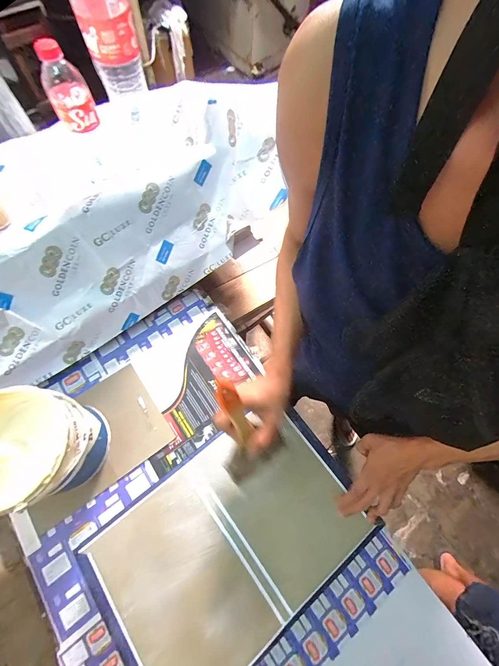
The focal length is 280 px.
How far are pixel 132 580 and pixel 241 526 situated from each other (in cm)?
18.6

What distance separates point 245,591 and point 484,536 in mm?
1511

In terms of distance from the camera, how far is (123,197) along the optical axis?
0.556 meters

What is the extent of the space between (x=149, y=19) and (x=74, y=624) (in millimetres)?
2389

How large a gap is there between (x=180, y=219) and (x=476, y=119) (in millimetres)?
577

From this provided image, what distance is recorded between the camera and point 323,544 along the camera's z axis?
46.4 centimetres

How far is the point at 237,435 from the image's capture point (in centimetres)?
37.6

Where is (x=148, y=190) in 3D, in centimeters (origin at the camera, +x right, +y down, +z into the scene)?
(-20.7, -29.0, 56.8)

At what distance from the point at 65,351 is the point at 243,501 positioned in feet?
1.579

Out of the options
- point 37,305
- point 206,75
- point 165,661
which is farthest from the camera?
point 206,75

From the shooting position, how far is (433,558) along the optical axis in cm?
122.6

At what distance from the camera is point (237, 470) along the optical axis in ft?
1.281

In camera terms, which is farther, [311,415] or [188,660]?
[311,415]

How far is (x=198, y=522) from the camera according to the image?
0.476 m

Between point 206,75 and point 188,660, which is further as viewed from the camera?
point 206,75

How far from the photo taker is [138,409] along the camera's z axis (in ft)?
2.058

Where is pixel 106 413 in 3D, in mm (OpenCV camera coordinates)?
(-316, 178, 617)

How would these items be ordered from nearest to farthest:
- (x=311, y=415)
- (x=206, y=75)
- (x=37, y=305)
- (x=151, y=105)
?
1. (x=37, y=305)
2. (x=151, y=105)
3. (x=311, y=415)
4. (x=206, y=75)

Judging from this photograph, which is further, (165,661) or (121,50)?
(121,50)

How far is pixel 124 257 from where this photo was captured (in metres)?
0.597

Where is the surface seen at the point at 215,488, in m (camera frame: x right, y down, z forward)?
(-0.060, 0.272, 0.489)

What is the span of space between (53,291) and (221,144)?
18.56 inches

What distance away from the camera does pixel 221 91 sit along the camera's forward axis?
589 mm
